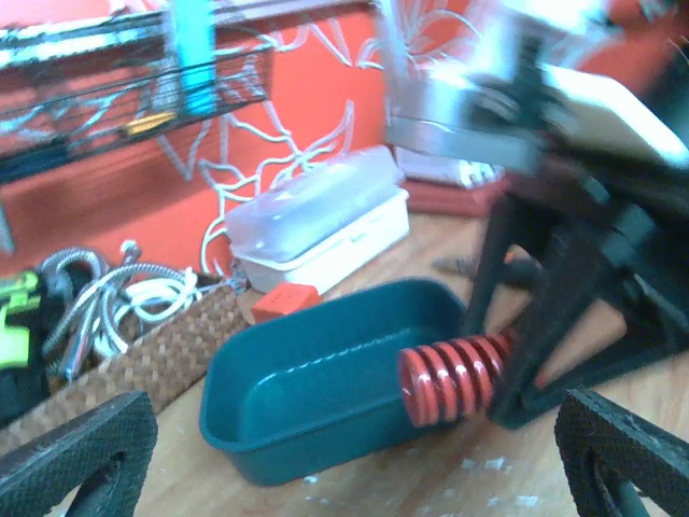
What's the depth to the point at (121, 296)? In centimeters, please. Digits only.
48.0
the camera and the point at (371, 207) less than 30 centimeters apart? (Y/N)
N
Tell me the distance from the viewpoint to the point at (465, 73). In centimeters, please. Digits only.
11.2
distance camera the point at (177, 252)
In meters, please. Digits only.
0.640
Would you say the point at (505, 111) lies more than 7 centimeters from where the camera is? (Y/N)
Y
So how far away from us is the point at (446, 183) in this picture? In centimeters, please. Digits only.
73.7
